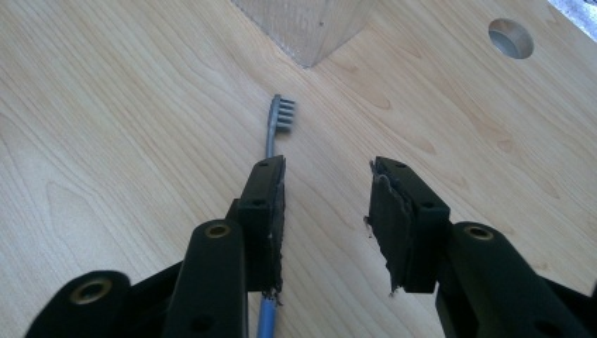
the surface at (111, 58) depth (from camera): 0.22 m
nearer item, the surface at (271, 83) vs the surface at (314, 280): the surface at (314, 280)
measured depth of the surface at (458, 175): 0.24 m
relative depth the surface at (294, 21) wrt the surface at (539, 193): -0.04 m
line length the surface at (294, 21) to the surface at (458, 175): 0.17 m
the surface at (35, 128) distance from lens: 0.19 m
